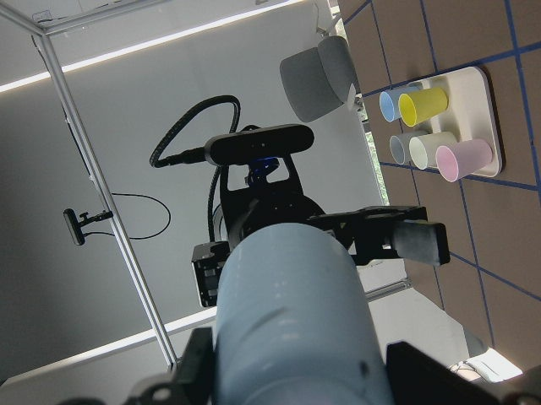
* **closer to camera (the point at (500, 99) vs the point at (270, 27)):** the point at (500, 99)
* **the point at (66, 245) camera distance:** 2.4 m
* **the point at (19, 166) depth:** 2.3 m
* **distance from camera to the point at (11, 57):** 2.2 m
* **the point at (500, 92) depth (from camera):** 0.7 m
